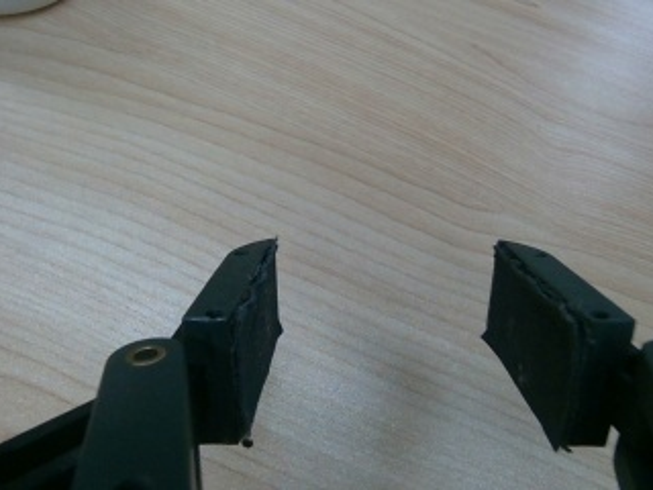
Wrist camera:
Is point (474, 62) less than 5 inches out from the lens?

no

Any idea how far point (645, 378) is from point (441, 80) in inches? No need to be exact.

Point (645, 378) and point (441, 80) are 6 inches apart.

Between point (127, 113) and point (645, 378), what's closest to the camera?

Of point (127, 113) and point (645, 378), the shallower in depth is point (645, 378).

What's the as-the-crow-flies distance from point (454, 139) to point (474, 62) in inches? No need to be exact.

Straight-line distance, point (454, 139) to point (474, 62): 2 inches.

